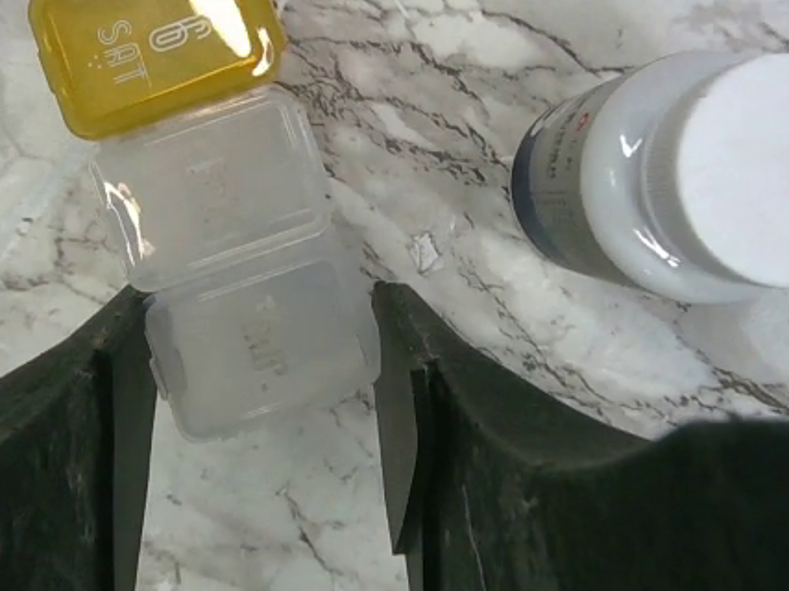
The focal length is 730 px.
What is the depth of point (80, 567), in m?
0.09
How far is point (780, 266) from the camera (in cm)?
11.6
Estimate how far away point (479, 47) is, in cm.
20.5
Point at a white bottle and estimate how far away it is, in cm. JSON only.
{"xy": [708, 178], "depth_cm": 11.7}
